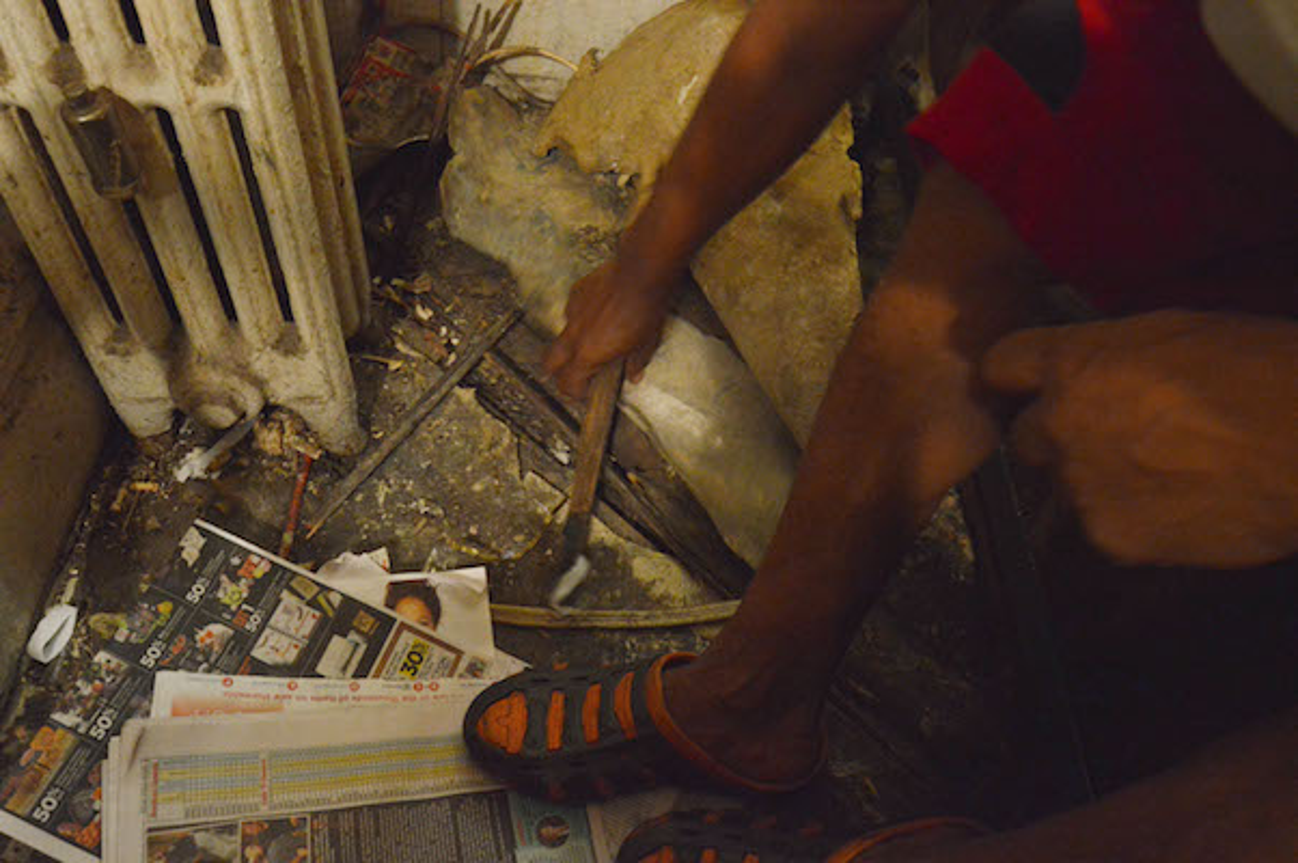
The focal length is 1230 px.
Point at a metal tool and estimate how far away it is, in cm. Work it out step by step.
Pixel: (587, 482)
Edge pixels: (561, 605), (611, 363)
Size in pixels = sqrt((611 - 561)**2 + (605 - 363)**2) = 247 px
Physical size ~ 22.1 cm
Distance = focal length * physical size / size in pixels = 1230 * 22.1 / 247 = 110.1 cm
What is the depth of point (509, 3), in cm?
126.6
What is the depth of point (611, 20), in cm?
128.5
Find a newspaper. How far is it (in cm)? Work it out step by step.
Pixel: (292, 693)
Edge pixels: (154, 697), (477, 689)
Size in pixels = sqrt((477 - 154)**2 + (697 - 689)**2) = 323 px
Physical size ~ 24.7 cm
Distance = focal length * physical size / size in pixels = 1230 * 24.7 / 323 = 94.1 cm
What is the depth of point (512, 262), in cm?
122.8
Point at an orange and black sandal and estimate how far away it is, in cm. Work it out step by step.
Pixel: (594, 736)
Edge pixels: (464, 719), (818, 766)
Size in pixels = sqrt((818 - 464)**2 + (766 - 719)**2) = 357 px
Physical size ~ 25.9 cm
Distance = focal length * physical size / size in pixels = 1230 * 25.9 / 357 = 89.2 cm
